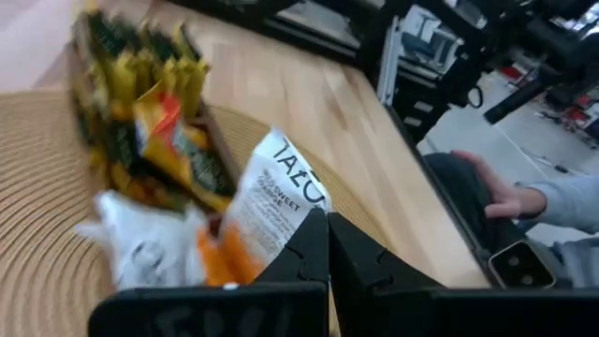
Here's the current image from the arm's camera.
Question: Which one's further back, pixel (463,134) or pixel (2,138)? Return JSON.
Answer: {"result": "pixel (463,134)"}

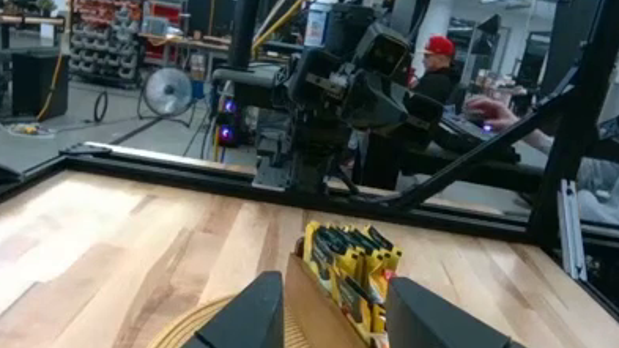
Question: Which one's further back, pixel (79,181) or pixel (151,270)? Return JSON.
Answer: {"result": "pixel (79,181)"}

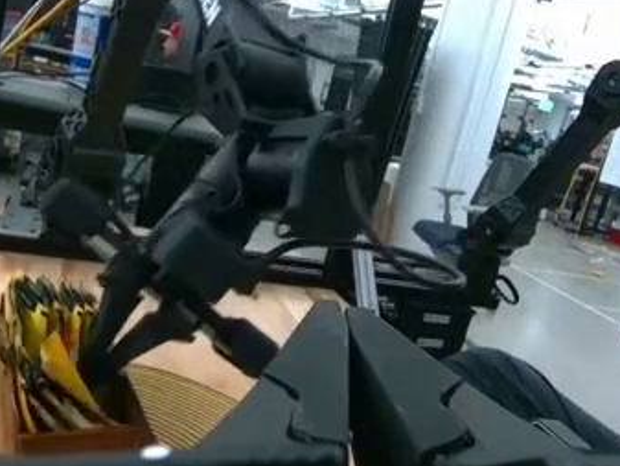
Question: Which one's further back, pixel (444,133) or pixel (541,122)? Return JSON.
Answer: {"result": "pixel (541,122)"}

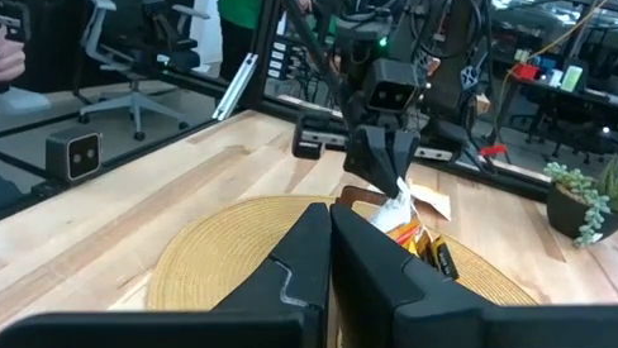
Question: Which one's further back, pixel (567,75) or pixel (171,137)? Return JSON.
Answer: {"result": "pixel (567,75)"}

